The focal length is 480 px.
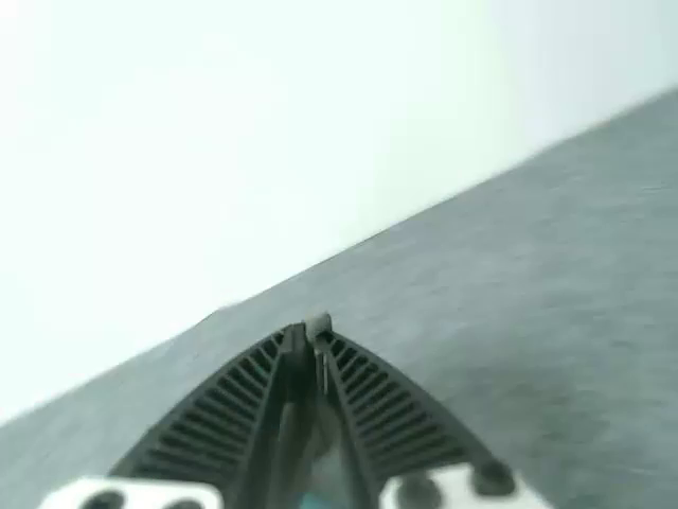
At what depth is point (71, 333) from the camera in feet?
1.767

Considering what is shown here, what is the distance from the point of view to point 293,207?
519 mm

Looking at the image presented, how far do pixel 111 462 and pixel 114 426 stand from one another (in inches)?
1.54

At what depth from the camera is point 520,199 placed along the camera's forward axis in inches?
19.97

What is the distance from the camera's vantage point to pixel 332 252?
0.566m

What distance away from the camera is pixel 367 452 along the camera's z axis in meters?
0.084

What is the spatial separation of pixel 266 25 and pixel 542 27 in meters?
0.269

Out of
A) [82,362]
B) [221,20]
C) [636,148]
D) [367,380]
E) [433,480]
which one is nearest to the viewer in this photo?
[433,480]

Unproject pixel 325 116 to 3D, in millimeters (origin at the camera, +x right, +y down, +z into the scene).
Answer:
(-11, -137, 471)

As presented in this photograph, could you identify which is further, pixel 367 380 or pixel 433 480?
pixel 367 380

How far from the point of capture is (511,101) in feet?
1.674

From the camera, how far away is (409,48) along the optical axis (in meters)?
0.452

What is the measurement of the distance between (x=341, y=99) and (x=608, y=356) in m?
0.321

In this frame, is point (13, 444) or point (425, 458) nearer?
point (425, 458)

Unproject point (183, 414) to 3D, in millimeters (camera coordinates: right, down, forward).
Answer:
(-30, 31, 94)

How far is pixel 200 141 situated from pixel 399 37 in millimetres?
210

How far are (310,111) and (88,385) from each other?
39.1 cm

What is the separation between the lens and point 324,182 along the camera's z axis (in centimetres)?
51.2

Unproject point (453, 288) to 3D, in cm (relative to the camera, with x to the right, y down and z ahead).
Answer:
(11.1, 3.2, 45.6)

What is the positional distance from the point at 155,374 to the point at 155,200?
18.7 centimetres

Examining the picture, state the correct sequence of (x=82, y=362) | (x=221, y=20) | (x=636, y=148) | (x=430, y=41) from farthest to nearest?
(x=82, y=362) → (x=636, y=148) → (x=430, y=41) → (x=221, y=20)

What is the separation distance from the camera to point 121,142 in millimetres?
441

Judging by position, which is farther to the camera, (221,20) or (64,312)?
(64,312)
